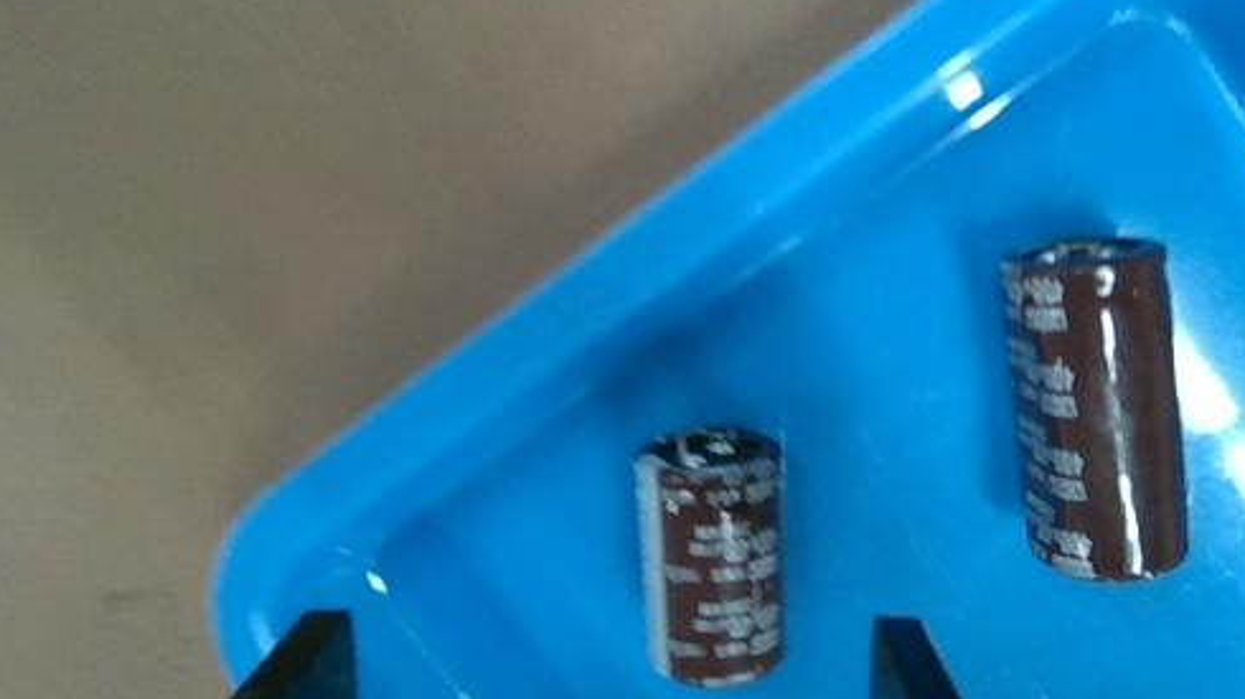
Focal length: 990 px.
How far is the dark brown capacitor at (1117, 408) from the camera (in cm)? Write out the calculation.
Real size ≈ 2.8 cm
Edges: (1017, 417), (1176, 403)
Apparent size = sqrt((1176 - 1017)^2 + (417 - 403)^2) = 160 px
Distance from the camera = focal length * real size / apparent size = 990 * 2.8 / 160 = 17.3 cm
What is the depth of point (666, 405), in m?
0.216
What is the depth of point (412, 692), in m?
0.228
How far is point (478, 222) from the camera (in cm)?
21.7
